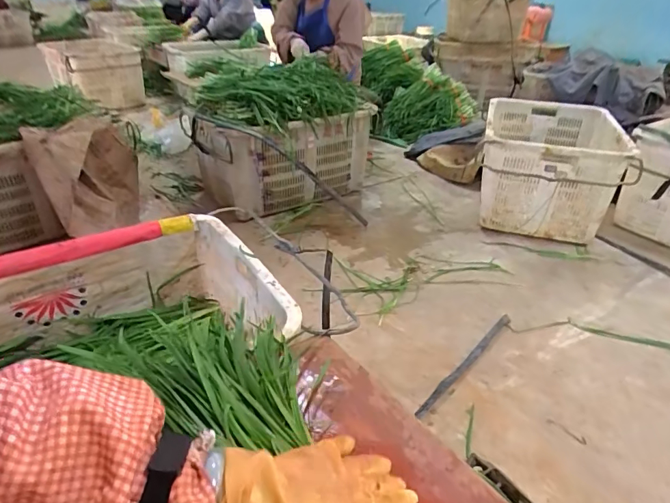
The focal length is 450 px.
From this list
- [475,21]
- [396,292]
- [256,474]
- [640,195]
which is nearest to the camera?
[256,474]

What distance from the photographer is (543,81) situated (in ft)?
7.811

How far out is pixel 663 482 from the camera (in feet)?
2.812

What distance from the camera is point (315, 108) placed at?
5.275 feet

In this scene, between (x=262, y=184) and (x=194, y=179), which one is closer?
(x=262, y=184)

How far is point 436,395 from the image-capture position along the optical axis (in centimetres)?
101.6

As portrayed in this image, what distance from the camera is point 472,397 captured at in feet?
3.351

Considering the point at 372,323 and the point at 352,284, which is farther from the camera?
the point at 352,284

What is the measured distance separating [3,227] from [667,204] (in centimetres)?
226.1

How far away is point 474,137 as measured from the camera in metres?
2.056

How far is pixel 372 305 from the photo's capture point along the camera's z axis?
4.366 feet

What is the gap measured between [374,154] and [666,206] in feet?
4.092

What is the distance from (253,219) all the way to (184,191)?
49.8cm

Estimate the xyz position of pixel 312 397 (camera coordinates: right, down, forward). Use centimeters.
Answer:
(-2.9, 18.5, 56.4)

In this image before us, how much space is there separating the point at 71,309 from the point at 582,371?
1.184m

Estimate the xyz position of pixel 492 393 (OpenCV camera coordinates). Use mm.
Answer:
(365, 330, 1034)

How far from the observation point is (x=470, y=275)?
56.45 inches

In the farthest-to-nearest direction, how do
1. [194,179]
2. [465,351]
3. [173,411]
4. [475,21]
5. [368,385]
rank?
[475,21], [194,179], [465,351], [368,385], [173,411]

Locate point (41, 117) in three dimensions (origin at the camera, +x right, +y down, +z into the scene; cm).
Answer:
(-105.9, -48.2, 160.9)

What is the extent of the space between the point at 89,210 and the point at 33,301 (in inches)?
29.46

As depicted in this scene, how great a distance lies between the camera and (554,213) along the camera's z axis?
5.144 ft

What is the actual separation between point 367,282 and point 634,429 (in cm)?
77.7

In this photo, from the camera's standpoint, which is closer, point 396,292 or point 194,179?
point 396,292
